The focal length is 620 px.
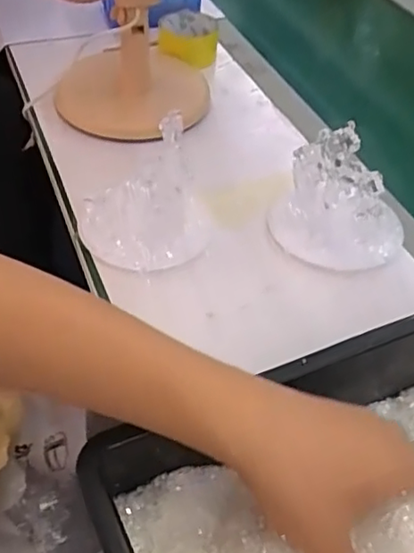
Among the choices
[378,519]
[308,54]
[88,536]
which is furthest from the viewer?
[308,54]

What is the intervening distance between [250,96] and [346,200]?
0.30m

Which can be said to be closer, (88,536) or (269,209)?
(269,209)

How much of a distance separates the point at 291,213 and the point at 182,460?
30.5cm

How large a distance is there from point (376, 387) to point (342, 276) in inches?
5.37

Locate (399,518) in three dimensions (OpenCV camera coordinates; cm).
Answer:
(10.8, 13.6, 36.1)

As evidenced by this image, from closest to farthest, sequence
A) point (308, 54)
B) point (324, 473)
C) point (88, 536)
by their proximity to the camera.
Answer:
point (324, 473) → point (88, 536) → point (308, 54)

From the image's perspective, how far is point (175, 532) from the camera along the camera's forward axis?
0.37m

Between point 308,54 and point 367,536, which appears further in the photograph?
point 308,54

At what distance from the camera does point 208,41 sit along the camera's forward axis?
2.749 ft

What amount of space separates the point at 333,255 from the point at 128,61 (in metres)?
0.34

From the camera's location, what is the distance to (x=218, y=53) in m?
0.86

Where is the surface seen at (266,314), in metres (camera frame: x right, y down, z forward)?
(0.052, 0.033, 0.558)

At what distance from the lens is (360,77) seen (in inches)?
50.05

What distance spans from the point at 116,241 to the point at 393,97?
2.812ft

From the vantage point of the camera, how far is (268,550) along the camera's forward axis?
14.42 inches

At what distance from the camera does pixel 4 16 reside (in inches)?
39.98

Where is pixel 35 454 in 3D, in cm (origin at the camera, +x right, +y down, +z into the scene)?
(-24.3, 25.1, 86.8)

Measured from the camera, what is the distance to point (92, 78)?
0.74m

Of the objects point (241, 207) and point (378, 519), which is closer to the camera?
point (378, 519)

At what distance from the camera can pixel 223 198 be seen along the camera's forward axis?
25.52 inches

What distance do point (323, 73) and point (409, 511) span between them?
3.426 feet

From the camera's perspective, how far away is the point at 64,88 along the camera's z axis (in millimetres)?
735
